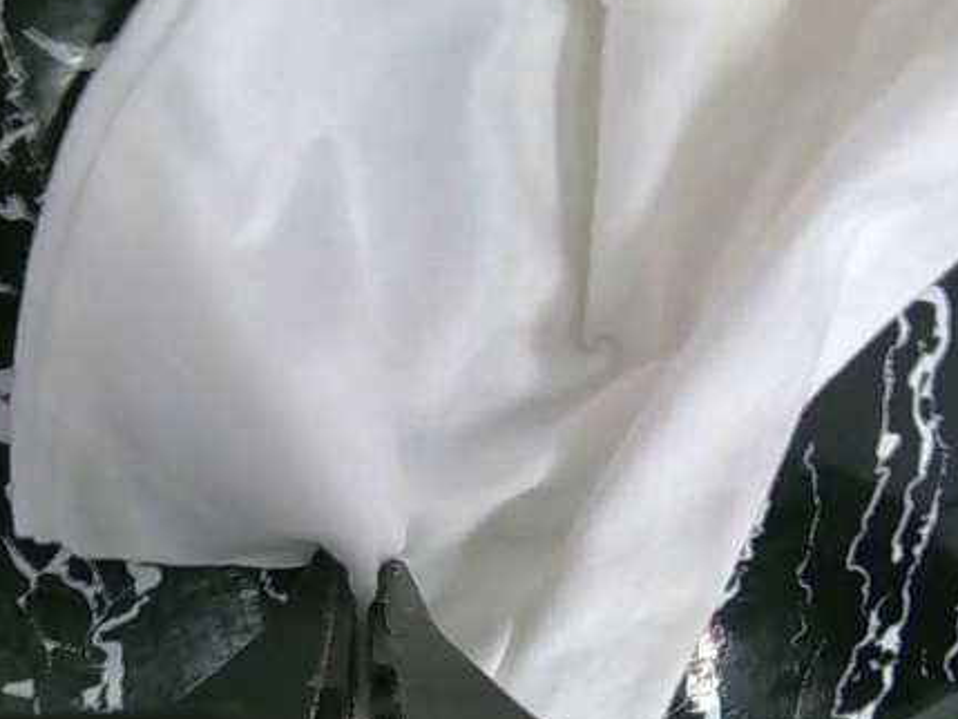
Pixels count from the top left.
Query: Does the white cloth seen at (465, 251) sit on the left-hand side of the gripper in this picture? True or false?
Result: false
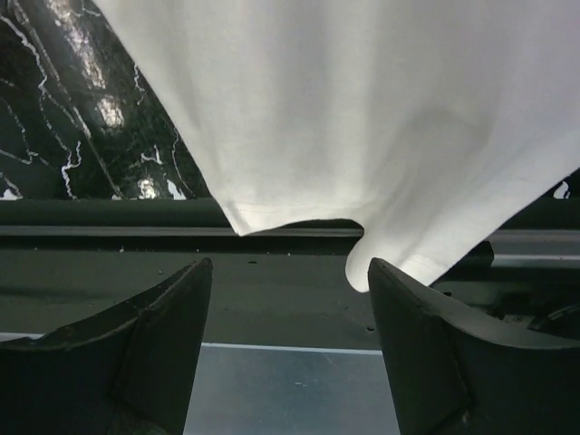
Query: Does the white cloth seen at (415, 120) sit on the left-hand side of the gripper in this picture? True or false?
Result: false
